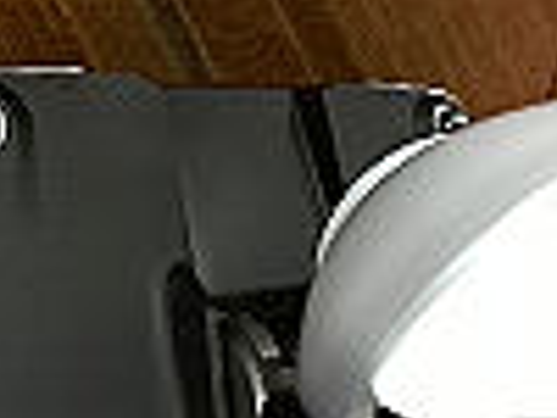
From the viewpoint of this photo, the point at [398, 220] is 0.125 m away.
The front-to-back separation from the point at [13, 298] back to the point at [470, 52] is 0.575 m.
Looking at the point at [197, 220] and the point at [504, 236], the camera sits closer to the point at [504, 236].
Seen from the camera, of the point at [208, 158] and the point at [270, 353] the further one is the point at [208, 158].
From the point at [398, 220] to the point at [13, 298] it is 0.396 m.
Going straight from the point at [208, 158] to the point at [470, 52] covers 0.687 m.
